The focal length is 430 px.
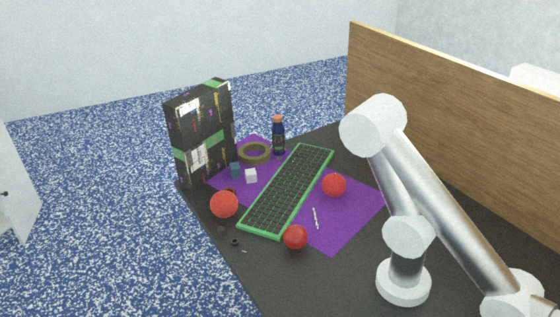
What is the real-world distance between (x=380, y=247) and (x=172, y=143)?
633mm

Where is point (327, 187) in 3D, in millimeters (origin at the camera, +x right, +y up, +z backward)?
(133, -81, -1201)

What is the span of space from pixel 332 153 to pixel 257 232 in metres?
0.418

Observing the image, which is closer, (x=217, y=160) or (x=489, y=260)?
(x=489, y=260)

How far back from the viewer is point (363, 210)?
118.2cm

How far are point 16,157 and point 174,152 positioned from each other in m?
1.577

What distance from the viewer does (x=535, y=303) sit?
0.802 meters

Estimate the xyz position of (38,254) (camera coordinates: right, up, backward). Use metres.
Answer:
(-1.271, -0.506, -2.241)

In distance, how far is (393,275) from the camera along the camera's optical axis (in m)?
0.925

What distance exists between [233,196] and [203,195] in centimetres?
14.4

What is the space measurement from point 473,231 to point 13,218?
2264 mm

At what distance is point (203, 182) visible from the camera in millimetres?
1301

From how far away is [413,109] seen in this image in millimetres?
1290

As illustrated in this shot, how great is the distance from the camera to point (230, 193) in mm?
1161

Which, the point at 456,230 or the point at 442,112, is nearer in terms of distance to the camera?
the point at 456,230

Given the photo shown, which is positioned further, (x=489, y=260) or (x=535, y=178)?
(x=535, y=178)

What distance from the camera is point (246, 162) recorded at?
54.01 inches

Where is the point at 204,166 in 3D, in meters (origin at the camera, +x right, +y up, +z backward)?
(-0.227, -0.025, -1.279)

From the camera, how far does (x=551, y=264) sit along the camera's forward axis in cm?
100.8

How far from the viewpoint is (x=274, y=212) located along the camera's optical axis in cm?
116.6

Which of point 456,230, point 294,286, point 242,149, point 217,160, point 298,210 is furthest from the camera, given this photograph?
point 242,149

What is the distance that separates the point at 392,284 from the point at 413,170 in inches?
11.57

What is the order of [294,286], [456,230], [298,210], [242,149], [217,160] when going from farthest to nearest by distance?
1. [242,149]
2. [217,160]
3. [298,210]
4. [294,286]
5. [456,230]
